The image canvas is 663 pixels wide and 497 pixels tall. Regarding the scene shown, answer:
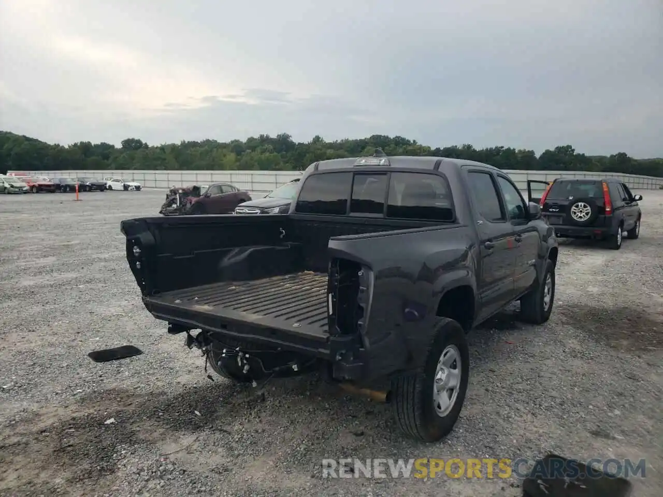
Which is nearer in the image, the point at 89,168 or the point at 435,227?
the point at 435,227

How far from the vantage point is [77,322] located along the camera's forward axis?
6.44 meters

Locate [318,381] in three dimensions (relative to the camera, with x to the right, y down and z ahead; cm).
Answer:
(-11, 120, 465)

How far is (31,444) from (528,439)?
351cm

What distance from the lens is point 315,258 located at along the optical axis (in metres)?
5.24

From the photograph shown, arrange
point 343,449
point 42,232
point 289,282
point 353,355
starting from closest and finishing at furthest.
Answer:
1. point 353,355
2. point 343,449
3. point 289,282
4. point 42,232

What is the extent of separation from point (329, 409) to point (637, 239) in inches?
553

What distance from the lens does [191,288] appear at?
173 inches

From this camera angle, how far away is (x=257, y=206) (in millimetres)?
14938

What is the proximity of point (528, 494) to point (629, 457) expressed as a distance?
929 millimetres

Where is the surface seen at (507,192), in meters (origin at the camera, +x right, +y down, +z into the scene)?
(1.90, -0.60, 5.54)

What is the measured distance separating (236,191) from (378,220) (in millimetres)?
18471

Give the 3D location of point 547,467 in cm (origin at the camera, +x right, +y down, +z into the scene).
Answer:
(141, 143, 336)

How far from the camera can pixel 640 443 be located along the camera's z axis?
12.0ft

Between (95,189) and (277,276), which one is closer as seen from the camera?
(277,276)

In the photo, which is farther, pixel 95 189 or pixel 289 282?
pixel 95 189

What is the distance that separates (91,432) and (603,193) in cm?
1256

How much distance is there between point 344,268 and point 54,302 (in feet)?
19.9

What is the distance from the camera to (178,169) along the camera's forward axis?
77062 mm

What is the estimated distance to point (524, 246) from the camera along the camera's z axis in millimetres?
5512

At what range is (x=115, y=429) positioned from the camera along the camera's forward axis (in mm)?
3812

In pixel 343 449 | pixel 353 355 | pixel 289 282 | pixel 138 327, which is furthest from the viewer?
pixel 138 327

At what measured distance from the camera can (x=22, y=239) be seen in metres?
14.3
